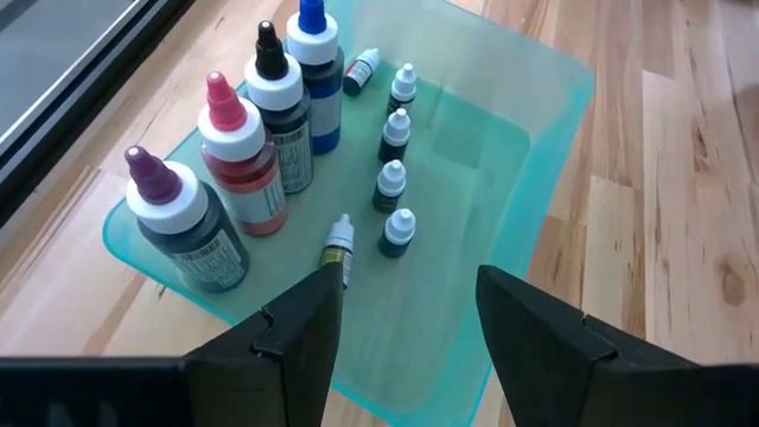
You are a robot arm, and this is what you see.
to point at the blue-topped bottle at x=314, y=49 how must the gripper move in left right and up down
4.6 centimeters to the left; 7.0 centimeters up
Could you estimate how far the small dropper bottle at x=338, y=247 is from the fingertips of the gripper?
approx. 13.2 centimeters
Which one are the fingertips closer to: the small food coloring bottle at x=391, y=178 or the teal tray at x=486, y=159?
the small food coloring bottle
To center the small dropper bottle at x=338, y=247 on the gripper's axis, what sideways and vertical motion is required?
3.7 centimeters to the left; 4.2 centimeters down
